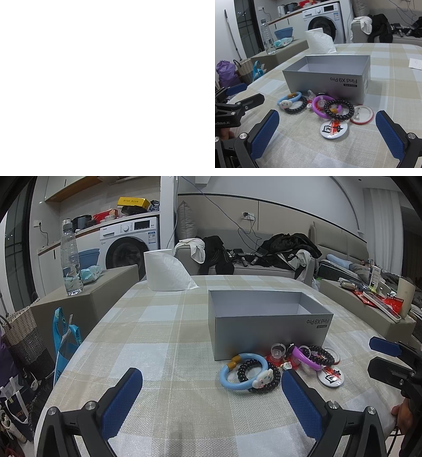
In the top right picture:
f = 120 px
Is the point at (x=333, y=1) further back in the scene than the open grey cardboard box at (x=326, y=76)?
yes
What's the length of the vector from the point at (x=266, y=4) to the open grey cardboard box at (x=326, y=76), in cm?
287.3cm
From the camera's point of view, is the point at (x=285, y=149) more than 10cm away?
yes
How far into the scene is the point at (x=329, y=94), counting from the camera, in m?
0.226m
